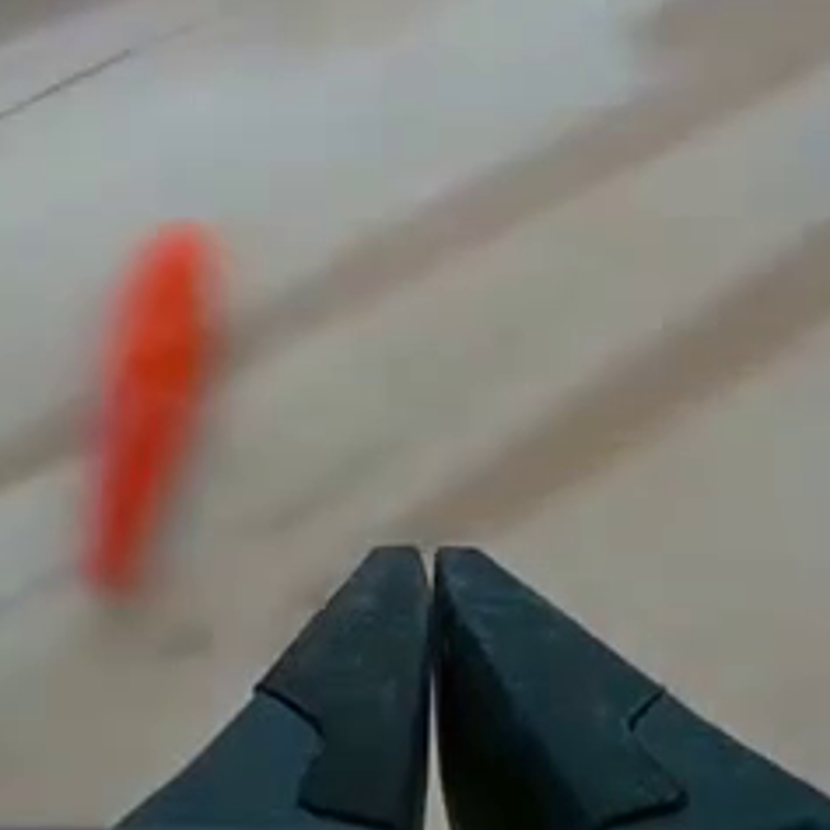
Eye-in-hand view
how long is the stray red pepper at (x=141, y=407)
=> 64 mm
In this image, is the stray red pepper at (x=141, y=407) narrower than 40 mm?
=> Yep
